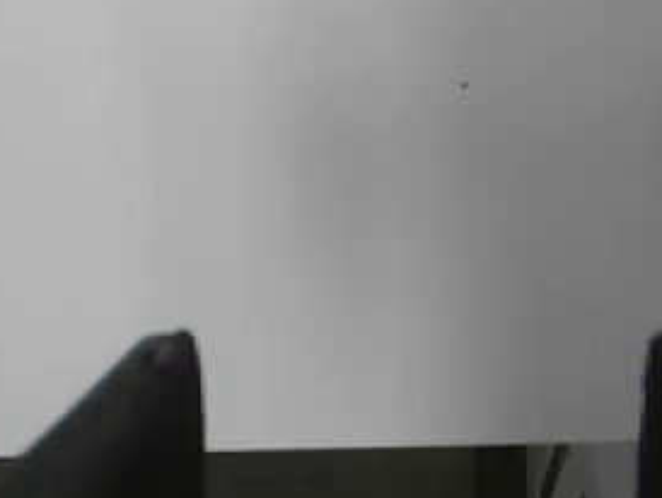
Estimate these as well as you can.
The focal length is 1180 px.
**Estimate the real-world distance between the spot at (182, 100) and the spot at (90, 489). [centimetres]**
15.4 cm

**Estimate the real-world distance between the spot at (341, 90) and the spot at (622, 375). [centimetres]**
8.5 cm

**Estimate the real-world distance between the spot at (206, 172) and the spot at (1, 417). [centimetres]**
7.8 cm

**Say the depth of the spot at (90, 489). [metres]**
0.090 m

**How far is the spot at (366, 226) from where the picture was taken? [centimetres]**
24.4 cm

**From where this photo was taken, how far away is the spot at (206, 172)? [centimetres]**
24.3 cm

